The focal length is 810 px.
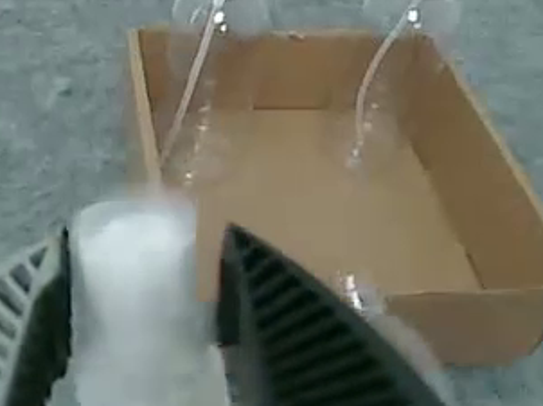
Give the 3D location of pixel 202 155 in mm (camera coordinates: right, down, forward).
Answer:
(-35, -24, 414)

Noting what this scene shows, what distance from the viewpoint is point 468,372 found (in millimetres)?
371

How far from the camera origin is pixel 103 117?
1.452 ft

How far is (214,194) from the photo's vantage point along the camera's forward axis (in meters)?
0.418

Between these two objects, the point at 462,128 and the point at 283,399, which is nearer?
the point at 283,399

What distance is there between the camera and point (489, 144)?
40.7cm

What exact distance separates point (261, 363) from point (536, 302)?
0.274 meters

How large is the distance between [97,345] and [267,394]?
5.2cm

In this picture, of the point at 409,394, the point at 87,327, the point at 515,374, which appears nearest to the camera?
the point at 409,394

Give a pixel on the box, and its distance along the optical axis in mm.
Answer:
(527,243), 381 mm

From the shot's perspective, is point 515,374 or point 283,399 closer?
point 283,399

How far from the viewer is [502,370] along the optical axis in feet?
1.225

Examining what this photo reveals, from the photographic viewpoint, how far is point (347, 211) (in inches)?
16.79

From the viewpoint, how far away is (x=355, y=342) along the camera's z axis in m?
0.103

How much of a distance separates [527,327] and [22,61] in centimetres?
29.9

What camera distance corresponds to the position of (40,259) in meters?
0.120

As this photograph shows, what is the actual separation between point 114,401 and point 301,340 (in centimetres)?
5.4

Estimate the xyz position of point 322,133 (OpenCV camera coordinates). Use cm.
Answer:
(2.8, -3.8, 45.3)
